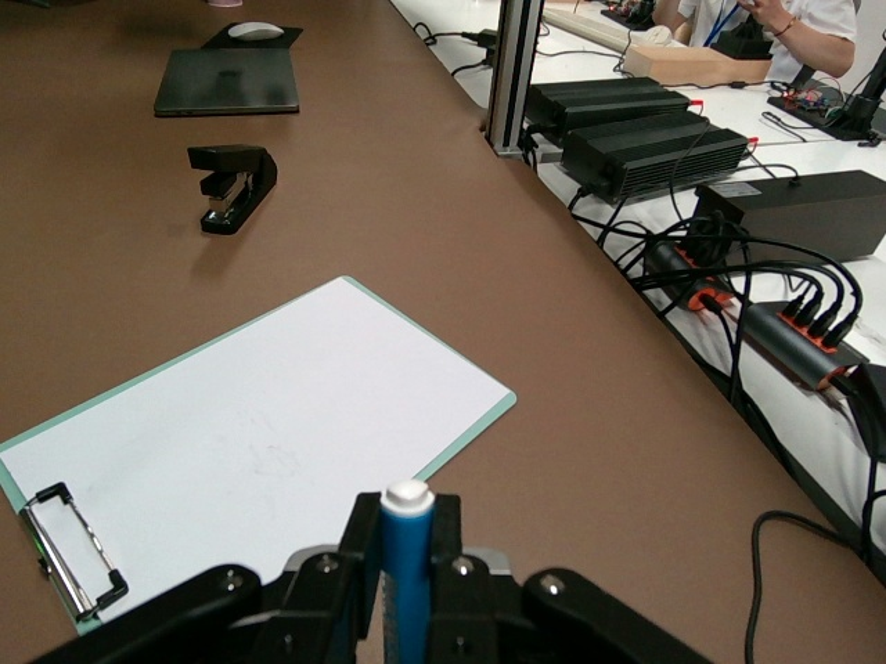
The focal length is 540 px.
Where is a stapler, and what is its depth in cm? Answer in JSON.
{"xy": [241, 179], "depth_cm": 59.8}
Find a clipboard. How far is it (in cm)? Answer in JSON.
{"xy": [231, 455], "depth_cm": 37.1}
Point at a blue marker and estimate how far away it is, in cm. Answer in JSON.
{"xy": [407, 501], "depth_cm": 14.6}
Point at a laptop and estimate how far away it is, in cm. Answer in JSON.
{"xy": [208, 82], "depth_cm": 88.6}
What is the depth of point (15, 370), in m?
0.416
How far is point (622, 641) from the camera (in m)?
0.094
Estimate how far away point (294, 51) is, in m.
1.085
